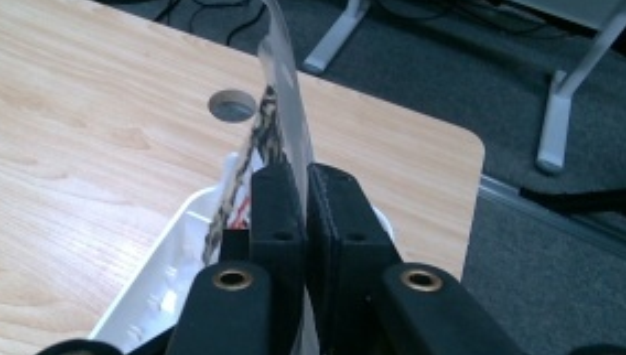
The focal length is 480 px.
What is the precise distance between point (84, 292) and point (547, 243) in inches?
45.63

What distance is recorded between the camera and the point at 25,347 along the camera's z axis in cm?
30.1

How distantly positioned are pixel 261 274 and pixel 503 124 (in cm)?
152.3

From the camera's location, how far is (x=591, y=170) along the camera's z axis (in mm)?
1416

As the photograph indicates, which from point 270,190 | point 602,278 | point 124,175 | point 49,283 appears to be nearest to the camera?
point 270,190

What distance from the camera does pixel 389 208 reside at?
0.434 metres

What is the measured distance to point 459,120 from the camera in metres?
1.458

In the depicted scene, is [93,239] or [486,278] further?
[486,278]

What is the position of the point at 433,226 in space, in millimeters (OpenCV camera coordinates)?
(102, 42, 430)

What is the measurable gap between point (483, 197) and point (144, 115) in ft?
3.375

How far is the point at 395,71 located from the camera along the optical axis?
155.1 centimetres

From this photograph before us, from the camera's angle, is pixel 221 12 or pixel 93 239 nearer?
pixel 93 239

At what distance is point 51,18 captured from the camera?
519 millimetres

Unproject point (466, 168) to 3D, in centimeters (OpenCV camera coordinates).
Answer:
(14.5, -0.8, 47.9)

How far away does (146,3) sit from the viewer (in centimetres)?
155.8

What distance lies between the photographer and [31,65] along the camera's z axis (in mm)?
467

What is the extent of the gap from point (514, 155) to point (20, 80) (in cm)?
127.5
